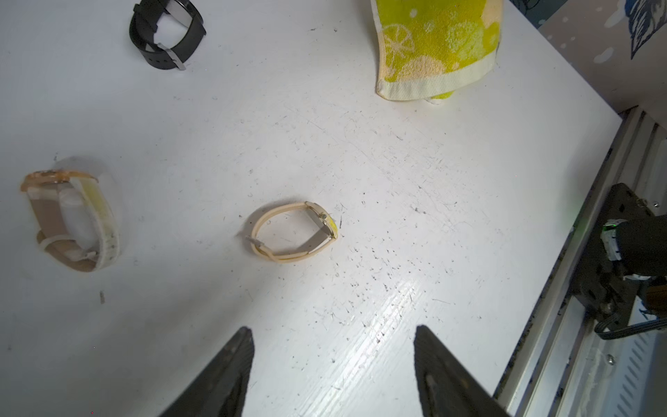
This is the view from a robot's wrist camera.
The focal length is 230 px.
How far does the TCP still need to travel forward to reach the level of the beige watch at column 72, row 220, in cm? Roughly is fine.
About 8 centimeters.

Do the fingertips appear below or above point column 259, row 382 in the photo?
In the photo, the fingertips are above point column 259, row 382.

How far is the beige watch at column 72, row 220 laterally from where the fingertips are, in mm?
It comes to 189 millimeters to the left.

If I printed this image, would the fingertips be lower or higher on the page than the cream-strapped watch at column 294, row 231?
The fingertips are lower in the image.

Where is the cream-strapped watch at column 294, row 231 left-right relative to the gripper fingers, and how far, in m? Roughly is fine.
From here, 0.03 meters to the left.

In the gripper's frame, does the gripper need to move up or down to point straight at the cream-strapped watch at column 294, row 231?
It's down in the gripper's frame.

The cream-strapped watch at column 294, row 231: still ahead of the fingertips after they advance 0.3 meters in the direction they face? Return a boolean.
False

